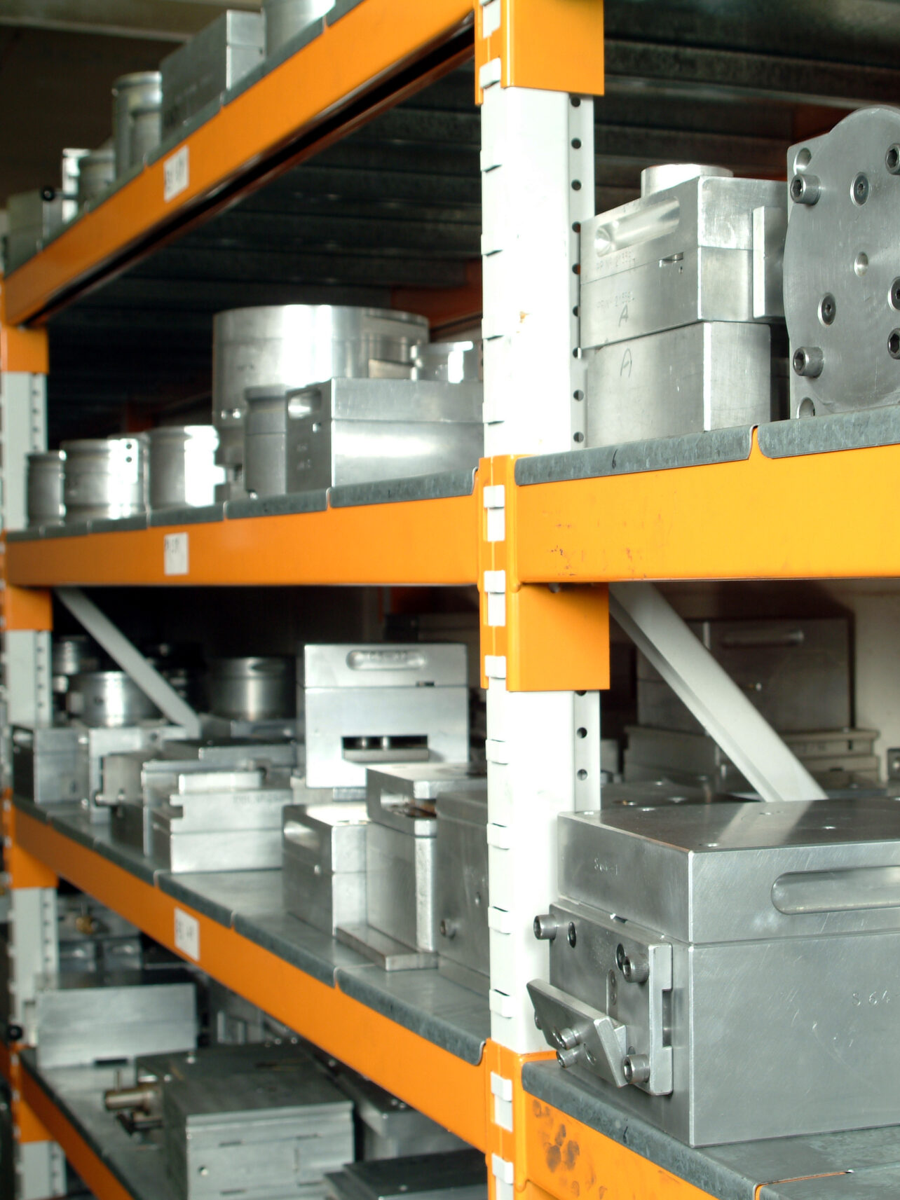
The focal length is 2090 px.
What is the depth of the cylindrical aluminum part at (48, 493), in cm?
279.9
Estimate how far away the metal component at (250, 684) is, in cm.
255.1
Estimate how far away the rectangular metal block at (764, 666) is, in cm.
189.1
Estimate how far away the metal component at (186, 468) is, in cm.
215.8
